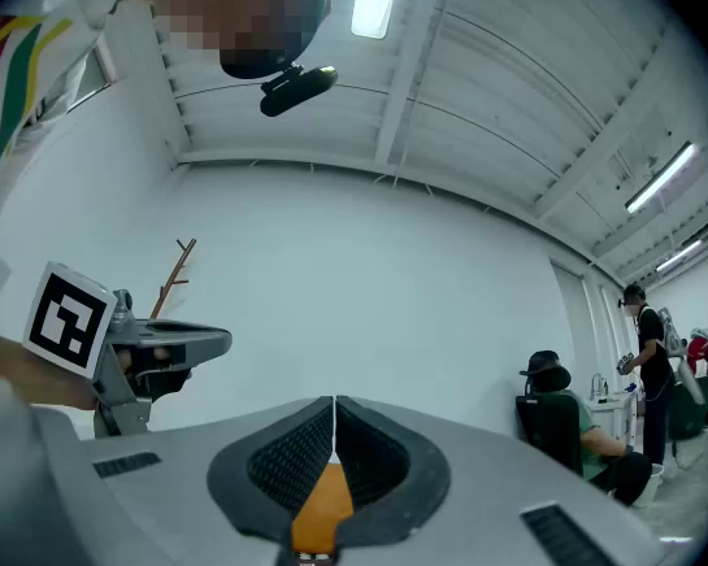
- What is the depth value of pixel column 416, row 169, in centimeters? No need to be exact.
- Roughly 160 centimeters
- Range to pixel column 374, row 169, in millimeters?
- Roughly 1575 millimeters
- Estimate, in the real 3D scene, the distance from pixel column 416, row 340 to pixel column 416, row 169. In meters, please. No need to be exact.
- Roughly 1.44 meters
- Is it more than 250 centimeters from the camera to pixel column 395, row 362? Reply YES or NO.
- NO
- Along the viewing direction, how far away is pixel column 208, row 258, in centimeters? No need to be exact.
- Roughly 103 centimeters
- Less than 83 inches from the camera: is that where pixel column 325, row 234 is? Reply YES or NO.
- YES
